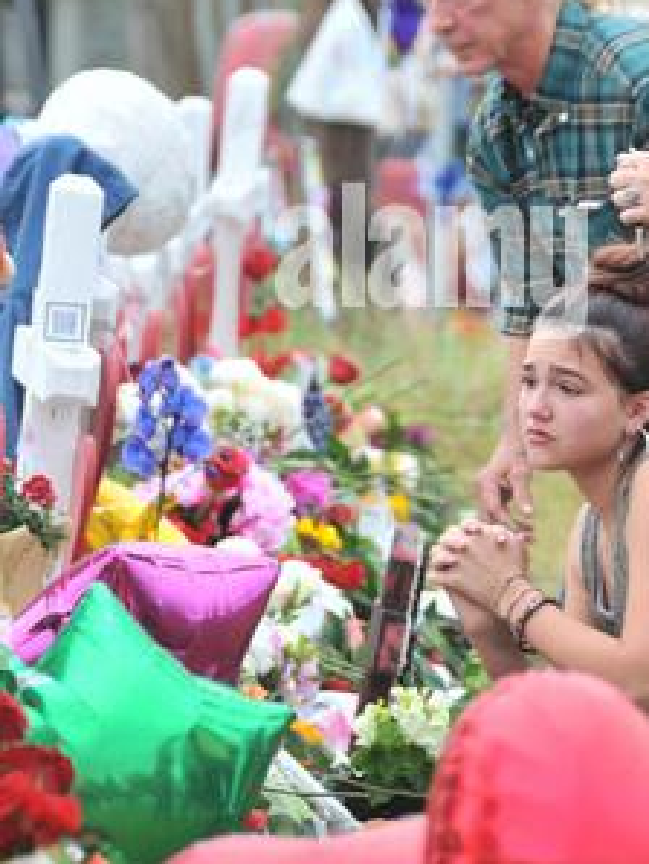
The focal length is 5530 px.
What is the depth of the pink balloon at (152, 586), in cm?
710.2
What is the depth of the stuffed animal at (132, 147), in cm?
994.5
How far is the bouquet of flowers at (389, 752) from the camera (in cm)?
817.2
